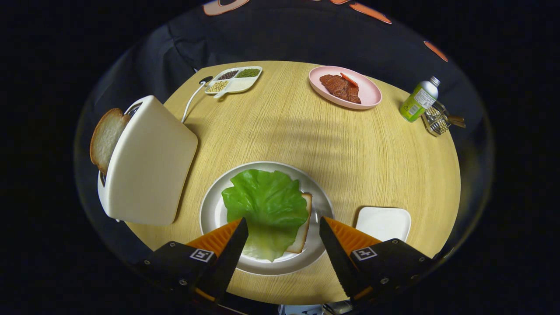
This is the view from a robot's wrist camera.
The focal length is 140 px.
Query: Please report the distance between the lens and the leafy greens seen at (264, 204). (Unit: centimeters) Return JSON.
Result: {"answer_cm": 18.7}
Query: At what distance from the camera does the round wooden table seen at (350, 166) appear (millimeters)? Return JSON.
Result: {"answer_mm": 242}
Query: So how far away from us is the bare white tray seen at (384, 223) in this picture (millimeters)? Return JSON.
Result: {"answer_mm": 188}
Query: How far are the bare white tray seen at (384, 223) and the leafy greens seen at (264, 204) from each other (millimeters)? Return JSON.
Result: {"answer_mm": 215}
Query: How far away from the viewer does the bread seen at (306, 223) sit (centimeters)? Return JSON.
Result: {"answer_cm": 19.0}
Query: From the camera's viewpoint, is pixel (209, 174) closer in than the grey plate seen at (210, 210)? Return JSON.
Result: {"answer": false}
